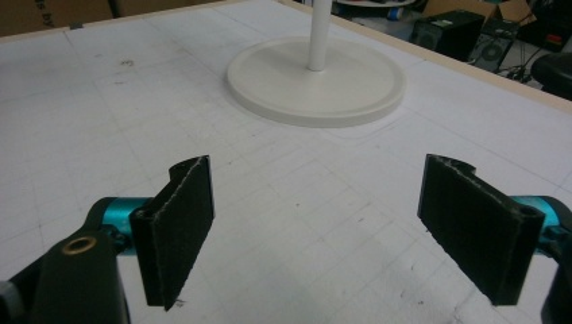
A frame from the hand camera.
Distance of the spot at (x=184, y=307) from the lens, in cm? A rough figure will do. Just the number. 15
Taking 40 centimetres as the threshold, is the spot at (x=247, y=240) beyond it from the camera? No
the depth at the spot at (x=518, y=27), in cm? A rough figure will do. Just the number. 146
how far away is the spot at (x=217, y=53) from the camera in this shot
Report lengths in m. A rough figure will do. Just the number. 0.40
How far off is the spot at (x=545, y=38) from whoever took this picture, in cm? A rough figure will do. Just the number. 210
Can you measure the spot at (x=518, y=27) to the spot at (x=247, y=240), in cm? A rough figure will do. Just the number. 189
